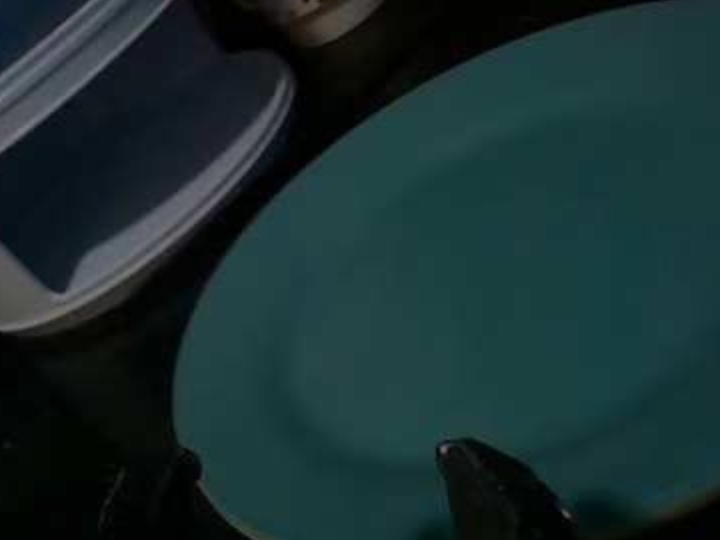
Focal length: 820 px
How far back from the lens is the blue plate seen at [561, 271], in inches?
Approximately 9.6 in.
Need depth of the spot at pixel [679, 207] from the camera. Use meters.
The camera is 0.237 m from the spot at pixel [679, 207].
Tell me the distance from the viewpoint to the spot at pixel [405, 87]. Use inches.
The camera is 16.0 in from the spot at pixel [405, 87].
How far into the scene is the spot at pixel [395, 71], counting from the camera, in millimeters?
428 mm or so.
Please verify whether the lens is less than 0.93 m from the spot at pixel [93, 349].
yes
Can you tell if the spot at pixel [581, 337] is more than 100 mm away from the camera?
yes
